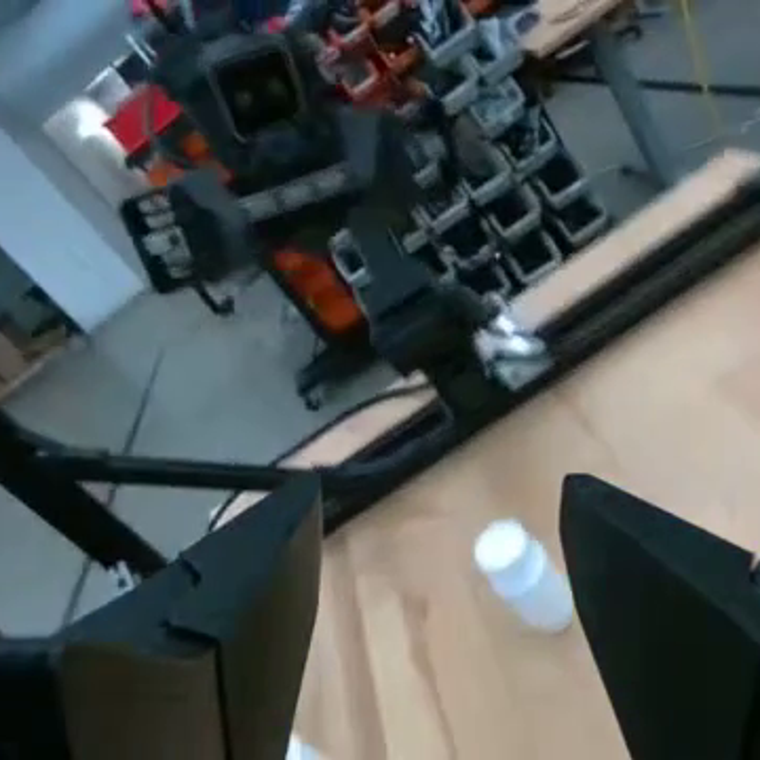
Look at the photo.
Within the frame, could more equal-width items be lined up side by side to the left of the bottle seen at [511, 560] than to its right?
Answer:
yes
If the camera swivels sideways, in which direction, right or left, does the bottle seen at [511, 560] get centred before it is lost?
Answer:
right
